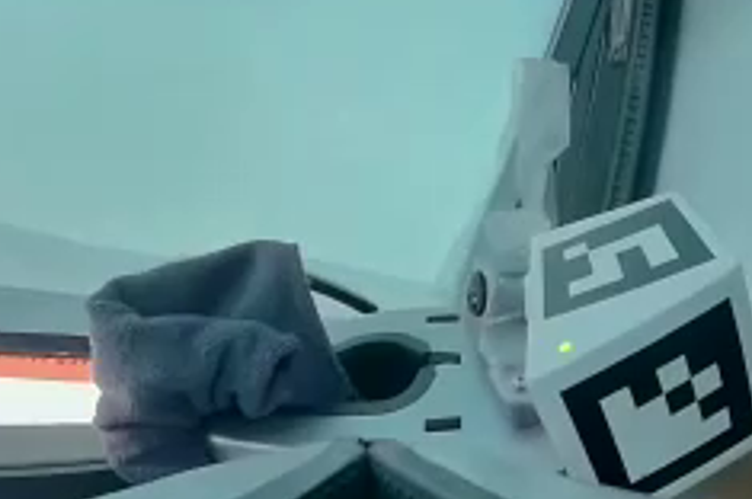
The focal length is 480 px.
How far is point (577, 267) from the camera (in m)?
0.147
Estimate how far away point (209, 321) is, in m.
0.165
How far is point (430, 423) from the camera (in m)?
0.150
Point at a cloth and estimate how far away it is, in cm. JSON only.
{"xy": [206, 343], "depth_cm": 16.0}
